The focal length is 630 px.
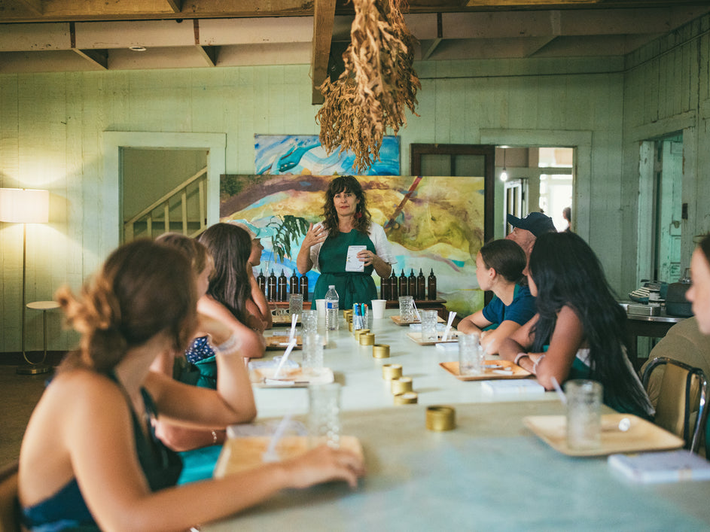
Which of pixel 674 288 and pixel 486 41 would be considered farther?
pixel 486 41

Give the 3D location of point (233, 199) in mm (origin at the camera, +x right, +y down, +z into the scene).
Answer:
(-1178, -644, 6137)

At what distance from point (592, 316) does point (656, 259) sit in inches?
176

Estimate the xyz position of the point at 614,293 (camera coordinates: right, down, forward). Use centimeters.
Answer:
(109, 12, 261)

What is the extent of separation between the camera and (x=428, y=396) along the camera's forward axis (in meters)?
2.05

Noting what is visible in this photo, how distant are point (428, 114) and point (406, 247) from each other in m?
1.38

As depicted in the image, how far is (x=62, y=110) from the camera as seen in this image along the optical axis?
6.33 m

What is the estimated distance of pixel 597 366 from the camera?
2204 millimetres

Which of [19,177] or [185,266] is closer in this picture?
[185,266]

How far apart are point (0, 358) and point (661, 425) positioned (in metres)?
6.34

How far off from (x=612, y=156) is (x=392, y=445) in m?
5.70

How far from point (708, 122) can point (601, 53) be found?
1493 millimetres

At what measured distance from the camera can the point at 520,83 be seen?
637 centimetres

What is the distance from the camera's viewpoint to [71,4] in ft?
14.5

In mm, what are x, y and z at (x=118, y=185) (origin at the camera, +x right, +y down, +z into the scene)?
(-2366, -807, 6347)

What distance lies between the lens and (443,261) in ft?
20.4

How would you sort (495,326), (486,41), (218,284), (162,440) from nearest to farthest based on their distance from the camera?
1. (162,440)
2. (218,284)
3. (495,326)
4. (486,41)

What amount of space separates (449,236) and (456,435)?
468 cm

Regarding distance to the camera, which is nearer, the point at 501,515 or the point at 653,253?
the point at 501,515

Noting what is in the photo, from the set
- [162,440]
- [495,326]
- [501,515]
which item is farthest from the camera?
[495,326]

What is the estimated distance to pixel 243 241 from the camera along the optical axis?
2.97 m

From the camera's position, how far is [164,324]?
52.0 inches

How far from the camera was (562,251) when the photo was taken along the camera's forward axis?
91.3 inches
